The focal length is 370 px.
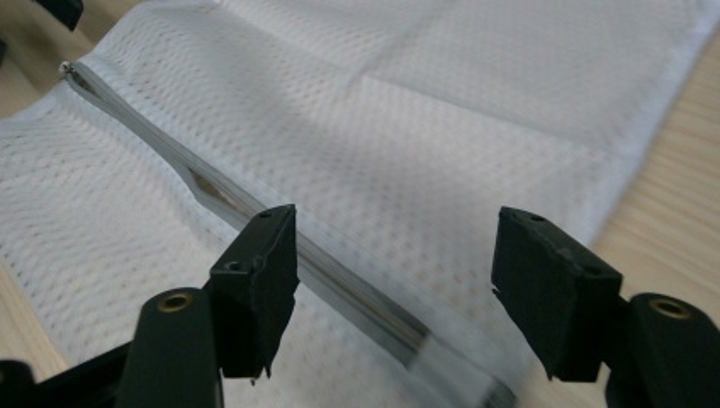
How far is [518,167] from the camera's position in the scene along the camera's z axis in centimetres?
17.1

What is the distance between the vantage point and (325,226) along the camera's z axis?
0.523ft

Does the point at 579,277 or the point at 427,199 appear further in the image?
the point at 427,199

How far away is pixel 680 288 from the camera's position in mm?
136

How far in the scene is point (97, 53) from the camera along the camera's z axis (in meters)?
0.239

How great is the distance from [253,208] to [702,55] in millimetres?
250

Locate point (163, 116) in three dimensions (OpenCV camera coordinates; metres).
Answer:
(-0.108, -0.048, 0.203)

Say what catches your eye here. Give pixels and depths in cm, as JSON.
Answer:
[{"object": "zipper", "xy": [233, 187], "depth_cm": 17.4}]

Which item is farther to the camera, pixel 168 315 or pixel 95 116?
pixel 95 116

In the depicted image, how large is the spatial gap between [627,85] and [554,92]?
0.039 m

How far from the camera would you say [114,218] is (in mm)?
168

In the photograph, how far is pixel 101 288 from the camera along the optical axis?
150mm

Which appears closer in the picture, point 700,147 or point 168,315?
point 168,315

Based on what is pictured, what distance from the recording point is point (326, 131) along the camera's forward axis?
0.621ft

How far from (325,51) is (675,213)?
0.633ft

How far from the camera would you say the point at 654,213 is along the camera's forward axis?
6.03 inches

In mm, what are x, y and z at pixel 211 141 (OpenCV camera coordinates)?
(-77, -32, 191)

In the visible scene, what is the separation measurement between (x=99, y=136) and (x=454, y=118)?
19.0cm
